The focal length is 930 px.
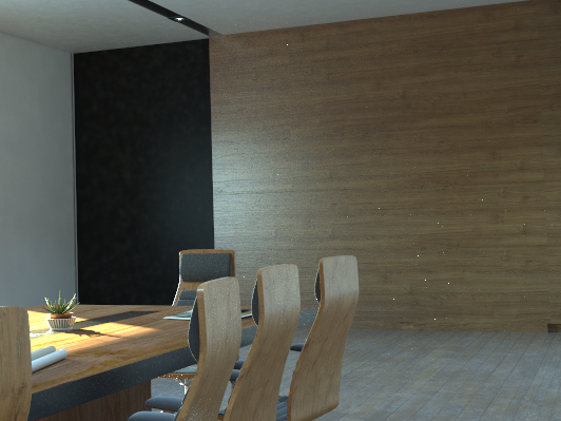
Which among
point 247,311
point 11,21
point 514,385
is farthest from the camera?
point 11,21

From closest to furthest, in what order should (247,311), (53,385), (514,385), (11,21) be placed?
1. (53,385)
2. (247,311)
3. (514,385)
4. (11,21)

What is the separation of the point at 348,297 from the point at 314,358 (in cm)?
33

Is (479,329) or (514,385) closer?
(514,385)

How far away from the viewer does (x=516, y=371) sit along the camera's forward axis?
7939 millimetres

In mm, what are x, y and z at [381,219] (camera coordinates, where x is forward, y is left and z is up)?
(11210, -1188, -110)

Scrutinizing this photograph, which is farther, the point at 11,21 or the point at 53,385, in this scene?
the point at 11,21

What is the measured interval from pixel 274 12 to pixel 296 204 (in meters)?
2.37

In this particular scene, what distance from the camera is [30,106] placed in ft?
38.6

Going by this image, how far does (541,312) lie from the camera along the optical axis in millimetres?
10621

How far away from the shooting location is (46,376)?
9.90ft

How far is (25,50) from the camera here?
1170 cm

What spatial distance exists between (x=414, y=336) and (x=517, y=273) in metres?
1.36

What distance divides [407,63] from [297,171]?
1842 mm

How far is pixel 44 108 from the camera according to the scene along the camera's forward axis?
1208 cm

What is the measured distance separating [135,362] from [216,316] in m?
0.88

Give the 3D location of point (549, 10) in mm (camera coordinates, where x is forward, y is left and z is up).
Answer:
(10603, -2994, 2237)

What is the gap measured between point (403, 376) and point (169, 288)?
5.07 meters

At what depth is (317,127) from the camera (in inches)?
452

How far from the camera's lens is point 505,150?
35.3ft

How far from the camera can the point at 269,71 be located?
38.3ft

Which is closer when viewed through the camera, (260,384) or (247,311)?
(260,384)

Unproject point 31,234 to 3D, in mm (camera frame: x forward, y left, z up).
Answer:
(11707, 3172, -310)
